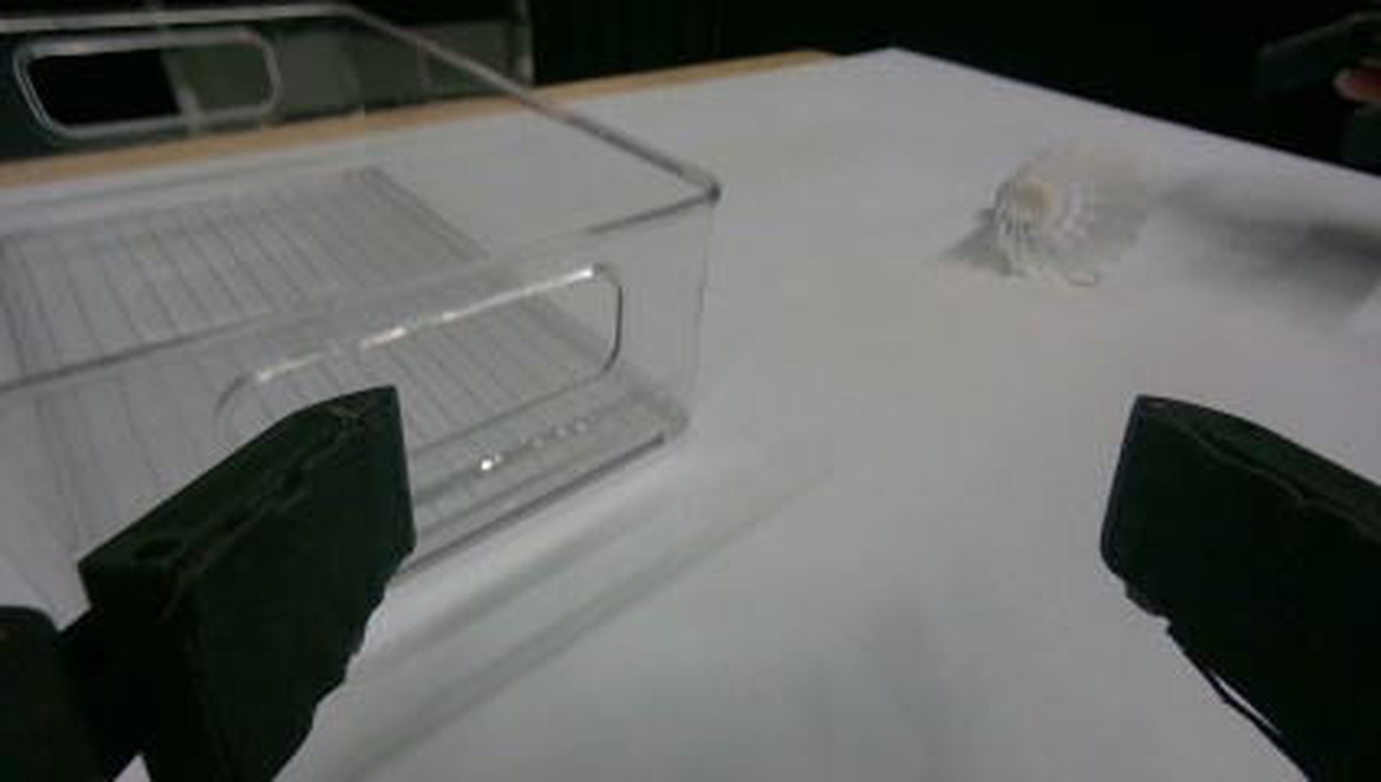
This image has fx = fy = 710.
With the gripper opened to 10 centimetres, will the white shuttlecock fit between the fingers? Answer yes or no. yes
